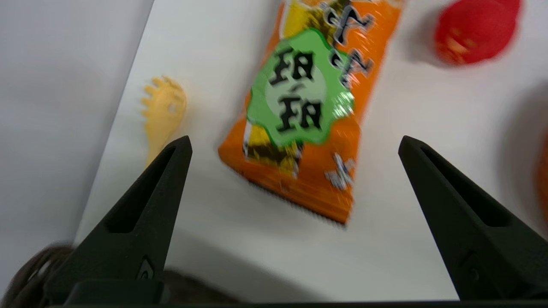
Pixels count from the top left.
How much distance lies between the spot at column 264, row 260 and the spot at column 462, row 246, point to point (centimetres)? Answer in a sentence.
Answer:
My estimate is 16.8 centimeters.
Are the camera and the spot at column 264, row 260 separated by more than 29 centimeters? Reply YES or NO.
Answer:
NO
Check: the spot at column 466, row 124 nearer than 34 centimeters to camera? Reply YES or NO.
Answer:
YES
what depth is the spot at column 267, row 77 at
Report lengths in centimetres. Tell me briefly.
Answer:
Maybe 19.2 centimeters.
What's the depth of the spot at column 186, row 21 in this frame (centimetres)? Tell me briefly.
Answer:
Close to 25.9 centimeters.
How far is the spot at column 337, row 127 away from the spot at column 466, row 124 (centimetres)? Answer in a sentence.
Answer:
It's about 9.5 centimeters.
